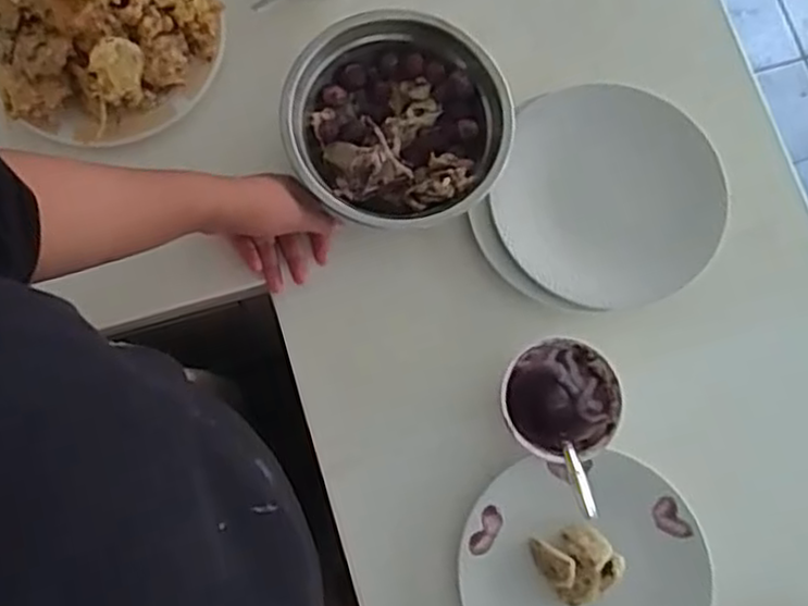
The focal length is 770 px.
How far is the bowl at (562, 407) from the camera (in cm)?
64.0
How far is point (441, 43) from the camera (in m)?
0.657
